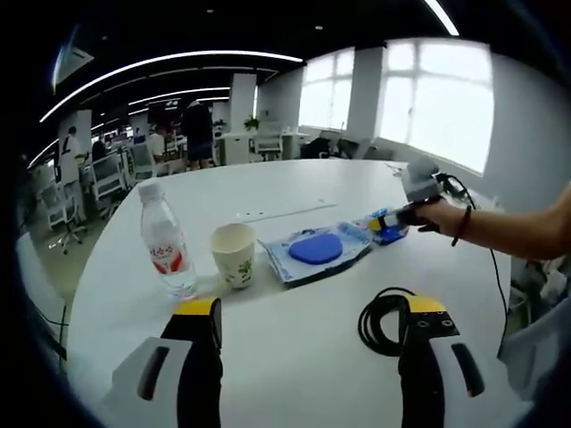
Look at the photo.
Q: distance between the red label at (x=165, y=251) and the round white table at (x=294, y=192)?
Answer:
49.0 cm
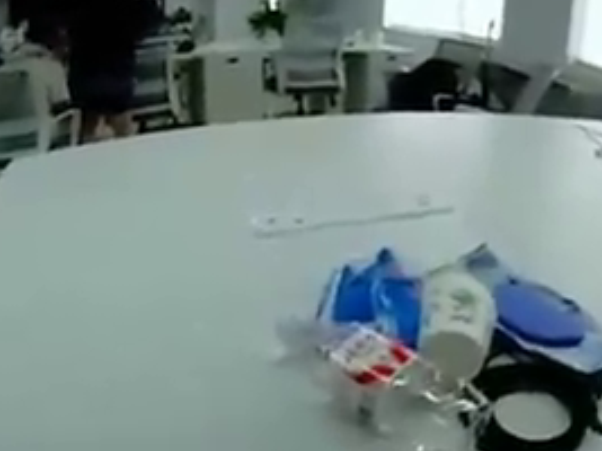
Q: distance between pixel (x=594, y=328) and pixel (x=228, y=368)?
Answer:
36.2 cm
